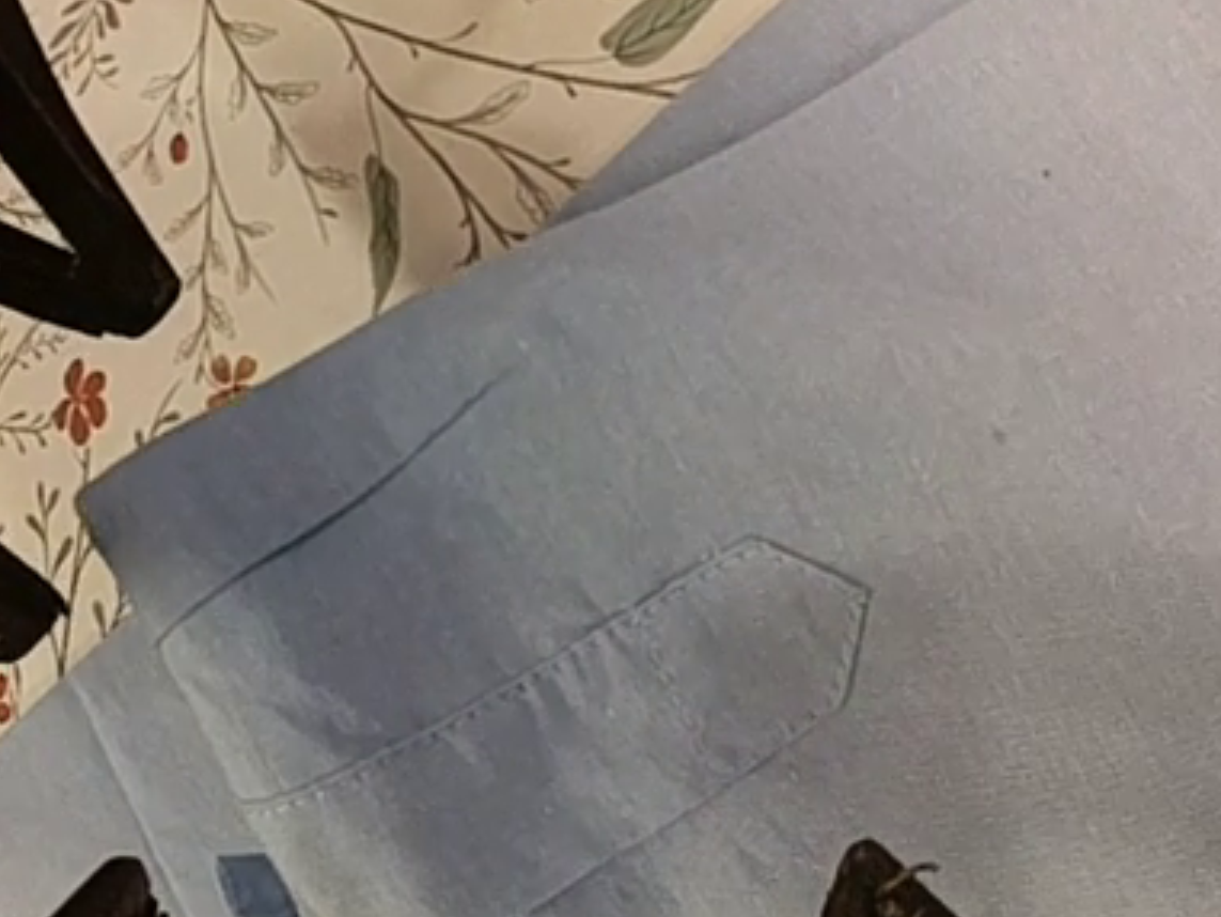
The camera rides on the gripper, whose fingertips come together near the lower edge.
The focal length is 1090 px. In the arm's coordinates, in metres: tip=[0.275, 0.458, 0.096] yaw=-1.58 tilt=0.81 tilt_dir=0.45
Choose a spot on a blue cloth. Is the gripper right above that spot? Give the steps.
Blue cloth: pixel (966, 466)
Spot straight below the gripper: (693, 798)
Error right in the image: about 0.045 m
Error up in the image: about 0.047 m
Image right, in the arm's axes = (cos(yaw), sin(yaw)) = (cos(-1.58), sin(-1.58)) = (-0.009, -1.000)
Image up, in the arm's axes = (-sin(yaw), cos(yaw)) = (1.000, -0.009)
Move = error right * image right + error up * image up = 0.045 * (-0.009, -1.000) + 0.047 * (1.000, -0.009) = (0.047, -0.045) m
New position = tip + move = (0.275, 0.458) + (0.047, -0.045) = (0.322, 0.413) m
Length of the move = sqrt(0.047^2 + (-0.045)^2) = 0.065 m
Lined up (within 0.02 m)? 0.065 >= 0.02, so no
